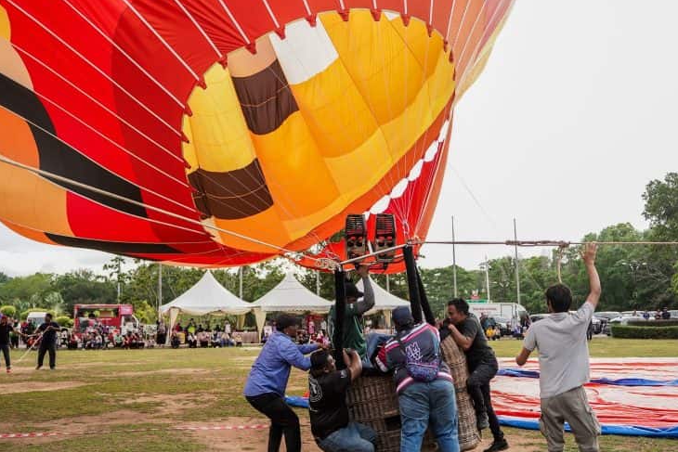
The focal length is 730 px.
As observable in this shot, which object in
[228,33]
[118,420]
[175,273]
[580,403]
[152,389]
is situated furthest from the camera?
[175,273]

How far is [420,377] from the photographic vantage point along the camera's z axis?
460 centimetres

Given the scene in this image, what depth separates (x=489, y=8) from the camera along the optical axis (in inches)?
295

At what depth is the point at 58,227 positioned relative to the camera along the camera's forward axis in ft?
32.2

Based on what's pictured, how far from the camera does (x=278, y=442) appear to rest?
5307 millimetres

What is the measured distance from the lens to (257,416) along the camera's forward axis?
7.82 meters

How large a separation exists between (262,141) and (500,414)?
4.39m

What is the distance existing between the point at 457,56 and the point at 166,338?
23.4m

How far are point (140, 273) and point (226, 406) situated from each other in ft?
130

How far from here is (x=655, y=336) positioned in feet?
87.0

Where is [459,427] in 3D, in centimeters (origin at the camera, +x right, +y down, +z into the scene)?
(83, 139, 509)

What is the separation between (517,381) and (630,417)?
140 inches

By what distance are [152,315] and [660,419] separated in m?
43.0

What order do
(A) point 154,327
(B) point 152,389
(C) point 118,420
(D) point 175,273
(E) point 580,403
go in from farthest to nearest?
1. (D) point 175,273
2. (A) point 154,327
3. (B) point 152,389
4. (C) point 118,420
5. (E) point 580,403

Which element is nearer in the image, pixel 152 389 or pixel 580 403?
pixel 580 403

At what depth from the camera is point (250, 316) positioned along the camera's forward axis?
164ft

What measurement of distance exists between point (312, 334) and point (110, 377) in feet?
23.6

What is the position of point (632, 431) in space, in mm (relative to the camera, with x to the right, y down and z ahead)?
(2422, 1695, 6120)

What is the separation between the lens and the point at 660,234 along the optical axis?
183 feet

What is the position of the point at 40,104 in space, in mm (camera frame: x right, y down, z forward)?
(-3118, -1270, 7505)

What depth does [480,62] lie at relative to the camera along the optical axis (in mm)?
9619

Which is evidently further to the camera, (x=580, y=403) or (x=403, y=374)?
(x=403, y=374)

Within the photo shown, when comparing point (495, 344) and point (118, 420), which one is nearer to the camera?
point (118, 420)
